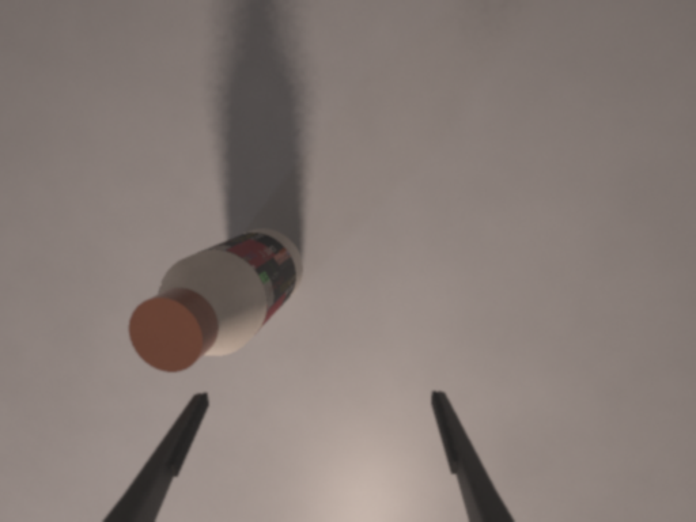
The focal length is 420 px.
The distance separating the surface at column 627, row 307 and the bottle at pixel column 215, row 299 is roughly 0.22 m.
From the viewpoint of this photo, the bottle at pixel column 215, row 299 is 0.17 m away.
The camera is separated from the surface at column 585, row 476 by 0.26 m.
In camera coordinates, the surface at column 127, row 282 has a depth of 0.28 m.
